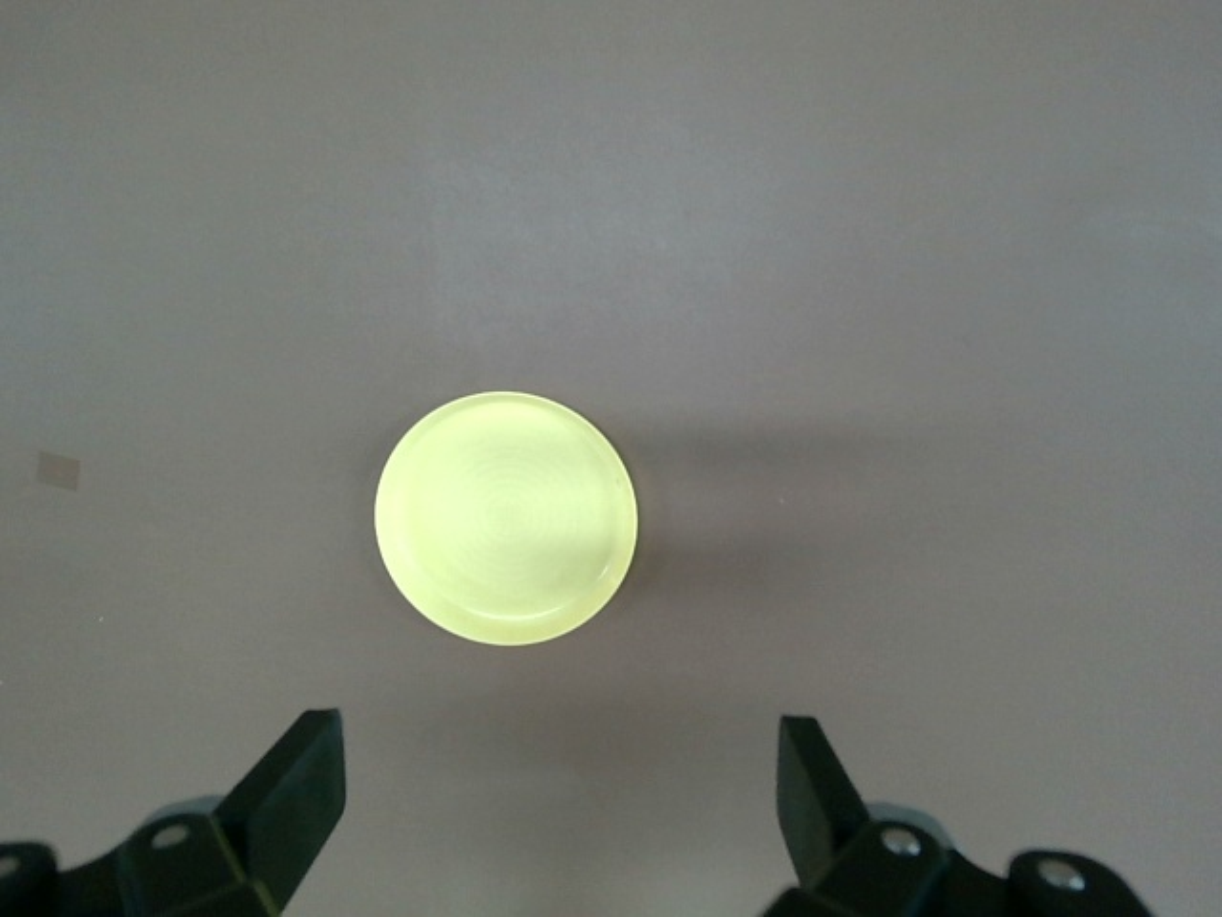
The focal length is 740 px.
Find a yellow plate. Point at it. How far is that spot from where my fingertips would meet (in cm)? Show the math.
Where the fingertips would meet: pixel (567, 730), depth: about 16.4 cm
Yellow plate: pixel (506, 505), depth: about 53.6 cm
Forward = object depth - fingertip depth = 53.6 - 16.4 = 37.2 cm
Right of the fingertips: about -6.8 cm
Down from the fingertips: about -2.8 cm
Total distance = sqrt(forward^2 + right^2 + down^2) = sqrt(37.2^2 + (-6.8)^2 + (-2.8)^2) = 37.9 cm
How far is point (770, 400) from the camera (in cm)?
52.4
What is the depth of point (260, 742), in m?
0.576
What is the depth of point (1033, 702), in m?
0.565
